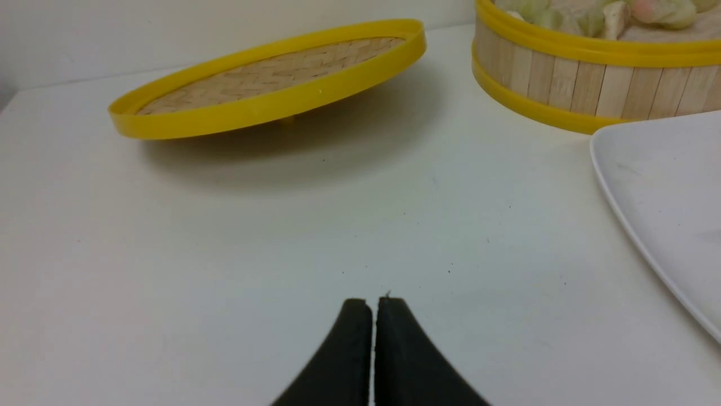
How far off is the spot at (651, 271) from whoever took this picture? 27.7 centimetres
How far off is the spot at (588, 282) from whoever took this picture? 27.5 centimetres
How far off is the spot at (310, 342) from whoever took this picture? 26.0 centimetres
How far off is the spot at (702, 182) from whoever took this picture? 32.3 centimetres
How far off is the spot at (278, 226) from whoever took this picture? 32.7 centimetres
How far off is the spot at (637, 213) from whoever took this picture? 30.6 centimetres
